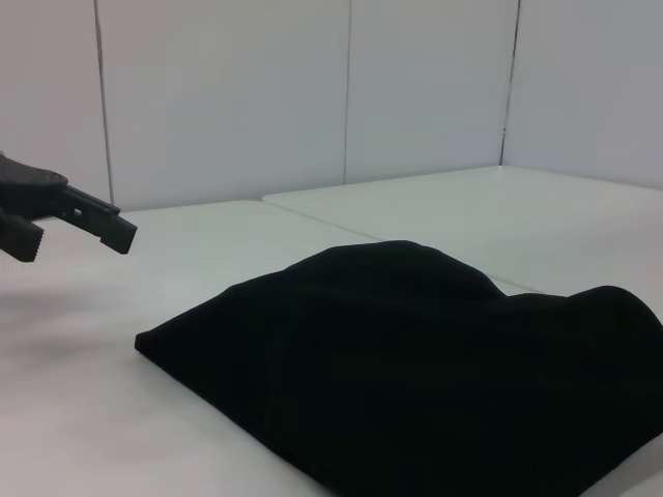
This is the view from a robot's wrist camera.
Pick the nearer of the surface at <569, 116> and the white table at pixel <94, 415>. white table at pixel <94, 415>
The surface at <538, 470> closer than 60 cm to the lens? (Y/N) Y
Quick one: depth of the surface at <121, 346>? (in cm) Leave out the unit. 43.9
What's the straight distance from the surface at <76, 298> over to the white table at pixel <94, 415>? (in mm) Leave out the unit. 194
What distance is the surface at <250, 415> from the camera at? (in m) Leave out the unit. 0.351
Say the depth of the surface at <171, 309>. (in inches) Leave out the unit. 19.9
